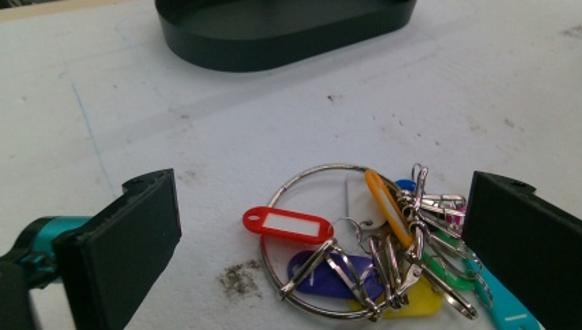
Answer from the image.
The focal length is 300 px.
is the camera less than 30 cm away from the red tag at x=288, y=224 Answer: yes
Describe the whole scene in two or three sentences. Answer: A big metal ring holding a bunch of colourful key tags and small metal clips lies on a scuffed white surface. Two black gripper fingers reach in from the left and right. A dark container with rounded ends stands at the back.
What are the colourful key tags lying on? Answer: They are lying on a white, marked tabletop.
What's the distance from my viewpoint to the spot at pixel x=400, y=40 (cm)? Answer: Looks like 31.7 cm.
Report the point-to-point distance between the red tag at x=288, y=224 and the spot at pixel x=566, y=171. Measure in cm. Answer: 20.9 cm or so.
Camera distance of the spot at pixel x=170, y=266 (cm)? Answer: Looks like 14.9 cm.
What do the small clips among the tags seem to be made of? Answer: Shiny, silvery metal
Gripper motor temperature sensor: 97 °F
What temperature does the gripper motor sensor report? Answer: 97 °F
